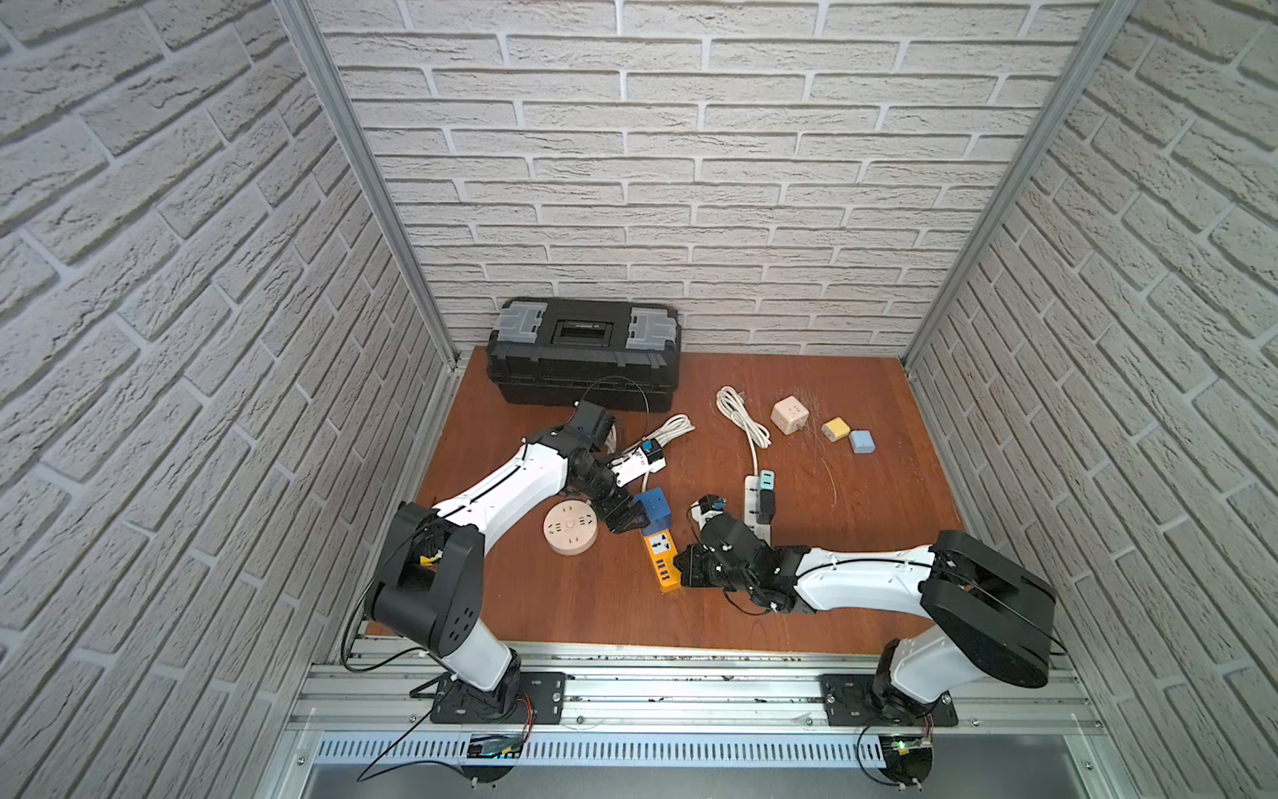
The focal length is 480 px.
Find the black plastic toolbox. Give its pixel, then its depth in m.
(604, 355), 0.998 m
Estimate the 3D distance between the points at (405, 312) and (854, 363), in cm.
108.1
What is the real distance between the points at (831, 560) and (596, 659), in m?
0.461
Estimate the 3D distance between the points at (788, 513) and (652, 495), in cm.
28.9
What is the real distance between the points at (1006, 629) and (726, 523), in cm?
33.5
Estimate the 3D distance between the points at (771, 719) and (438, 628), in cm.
56.4
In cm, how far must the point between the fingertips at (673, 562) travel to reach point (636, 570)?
7.8
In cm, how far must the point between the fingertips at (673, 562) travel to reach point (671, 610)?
8.2
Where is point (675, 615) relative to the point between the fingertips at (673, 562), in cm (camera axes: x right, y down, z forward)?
0.3, 8.6, -2.2
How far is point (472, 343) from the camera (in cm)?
124.8
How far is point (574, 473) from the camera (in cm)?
65.8
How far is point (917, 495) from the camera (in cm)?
99.6
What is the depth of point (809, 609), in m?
0.626
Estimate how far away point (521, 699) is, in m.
0.750
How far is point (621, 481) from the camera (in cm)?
78.5
